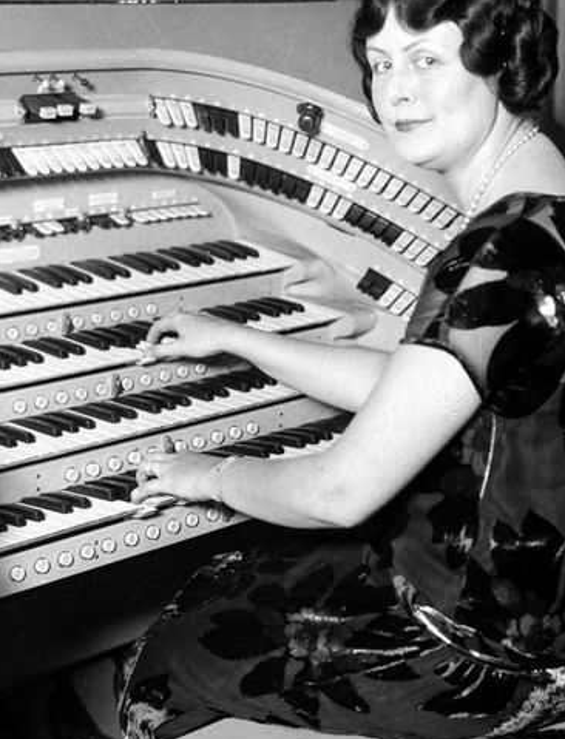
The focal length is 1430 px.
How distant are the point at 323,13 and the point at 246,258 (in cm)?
52

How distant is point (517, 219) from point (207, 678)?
76cm

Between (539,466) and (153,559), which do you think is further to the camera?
(153,559)

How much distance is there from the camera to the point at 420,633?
1.89m

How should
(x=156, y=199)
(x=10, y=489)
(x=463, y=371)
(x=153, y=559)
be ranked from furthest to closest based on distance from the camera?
(x=153, y=559), (x=156, y=199), (x=10, y=489), (x=463, y=371)

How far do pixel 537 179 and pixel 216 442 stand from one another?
0.78 meters

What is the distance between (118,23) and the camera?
233 centimetres

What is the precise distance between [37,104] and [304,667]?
36.8 inches

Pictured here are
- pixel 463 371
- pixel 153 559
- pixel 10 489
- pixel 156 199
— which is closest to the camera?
pixel 463 371

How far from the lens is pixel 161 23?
2387 mm

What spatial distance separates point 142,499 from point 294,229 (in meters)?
0.68

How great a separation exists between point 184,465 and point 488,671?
53cm

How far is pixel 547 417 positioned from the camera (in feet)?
5.70

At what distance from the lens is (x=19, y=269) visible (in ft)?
7.28

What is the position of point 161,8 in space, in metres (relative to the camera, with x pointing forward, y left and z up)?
(2.42, 0.21, 0.61)

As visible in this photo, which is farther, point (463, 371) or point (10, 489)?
point (10, 489)

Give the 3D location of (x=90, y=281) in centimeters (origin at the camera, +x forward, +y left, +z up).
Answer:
(224, 30, 14)

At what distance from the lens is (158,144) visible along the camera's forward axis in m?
2.37

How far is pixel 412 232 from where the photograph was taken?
8.29ft

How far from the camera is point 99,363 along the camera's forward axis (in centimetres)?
217

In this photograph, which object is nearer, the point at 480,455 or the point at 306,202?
the point at 480,455

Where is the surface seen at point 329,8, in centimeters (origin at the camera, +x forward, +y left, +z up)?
(266, -9, 68)

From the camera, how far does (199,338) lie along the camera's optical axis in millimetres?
2229
